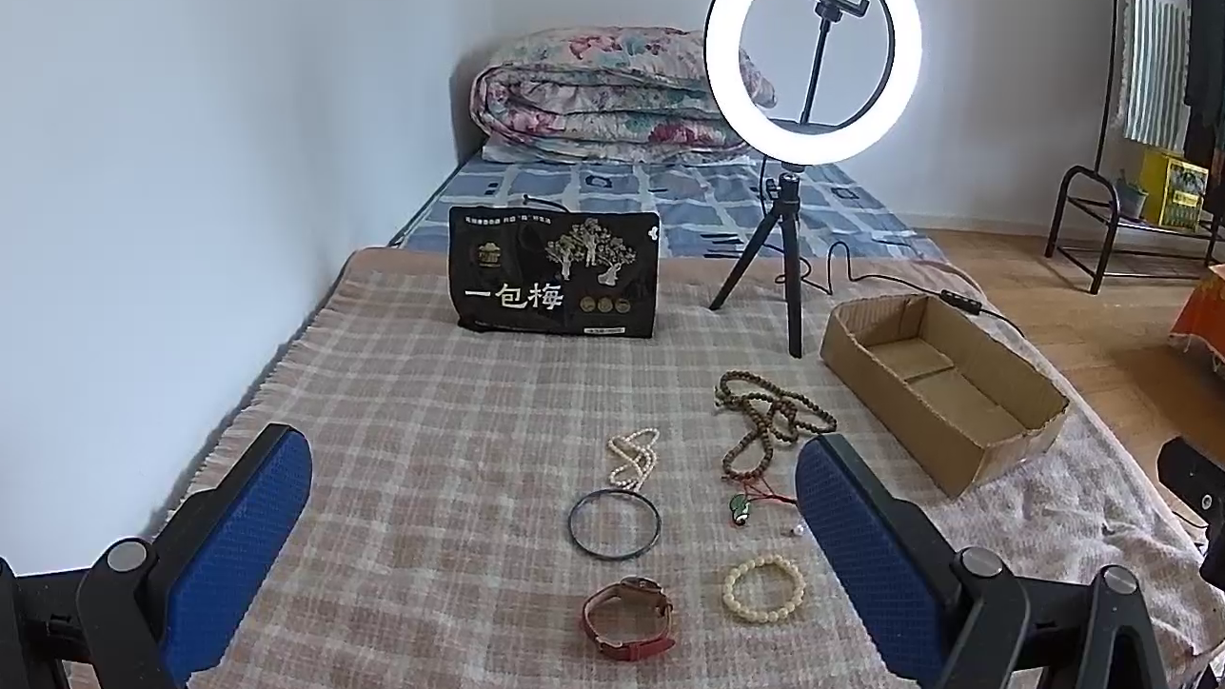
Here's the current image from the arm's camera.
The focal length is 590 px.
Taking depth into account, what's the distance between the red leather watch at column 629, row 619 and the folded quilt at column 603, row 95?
around 1221 millimeters

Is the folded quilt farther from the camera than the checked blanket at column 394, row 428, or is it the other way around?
the folded quilt

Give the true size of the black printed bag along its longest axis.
around 235 millimeters

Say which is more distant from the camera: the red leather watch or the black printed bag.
the black printed bag

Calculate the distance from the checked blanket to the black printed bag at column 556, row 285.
around 245 millimeters

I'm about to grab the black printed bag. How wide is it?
around 146 millimeters

